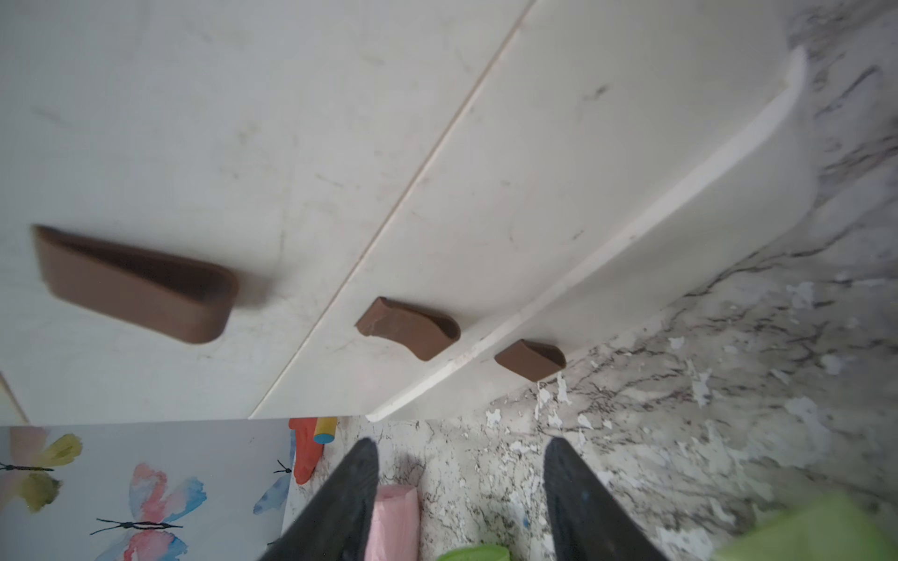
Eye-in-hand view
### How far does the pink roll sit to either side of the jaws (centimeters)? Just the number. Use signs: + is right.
-4.9

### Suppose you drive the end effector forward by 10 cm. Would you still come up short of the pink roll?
No.

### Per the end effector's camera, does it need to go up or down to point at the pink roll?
down

